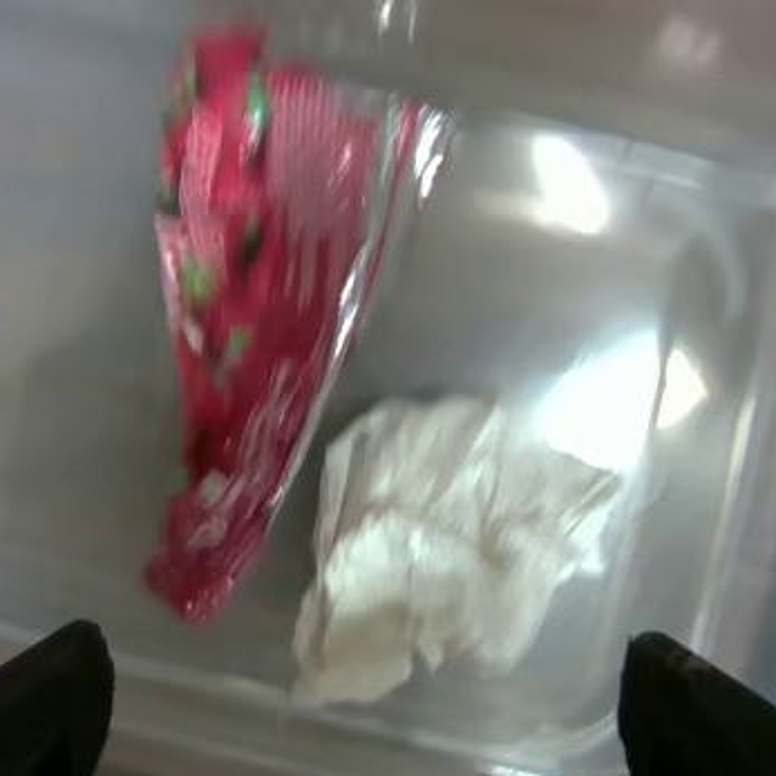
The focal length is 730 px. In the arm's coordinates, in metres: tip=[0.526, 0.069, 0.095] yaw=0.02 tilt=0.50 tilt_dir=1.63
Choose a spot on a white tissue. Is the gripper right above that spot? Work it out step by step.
White tissue: at (464, 513)
Spot straight below the gripper: (369, 594)
Gap right in the picture ≈ 0.017 m
Gap up in the picture ≈ 0.016 m
Picture right, in the arm's axes = (cos(yaw), sin(yaw)) = (cos(0.02), sin(0.02)) = (1.000, 0.020)
Picture up, in the arm's axes = (-sin(yaw), cos(yaw)) = (-0.020, 1.000)
Move = gap right × picture right + gap up × picture up = 0.017 × (1.000, 0.020) + 0.016 × (-0.020, 1.000) = (0.017, 0.016) m
Target = tip + move = (0.526, 0.069) + (0.017, 0.016) = (0.543, 0.085) m
Length of the move = √(0.017² + 0.016²) = 0.023 m
Lined up (within 0.02 m)? 0.023 ≥ 0.02, so no
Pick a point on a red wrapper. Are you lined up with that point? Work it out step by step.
Red wrapper: at (285, 159)
Spot straight below the gripper: (369, 594)
Gap right in the picture ≈ -0.019 m
Gap up in the picture ≈ 0.087 m
Picture right, in the arm's axes = (cos(yaw), sin(yaw)) = (cos(0.02), sin(0.02)) = (1.000, 0.020)
Picture up, in the arm's axes = (-sin(yaw), cos(yaw)) = (-0.020, 1.000)
Move = gap right × picture right + gap up × picture up = -0.019 × (1.000, 0.020) + 0.087 × (-0.020, 1.000) = (-0.021, 0.087) m
Target = tip + move = (0.526, 0.069) + (-0.021, 0.087) = (0.505, 0.156) m
Length of the move = √((-0.021)² + 0.087²) = 0.089 m
Lined up (within 0.02 m)? 0.089 ≥ 0.02, so no
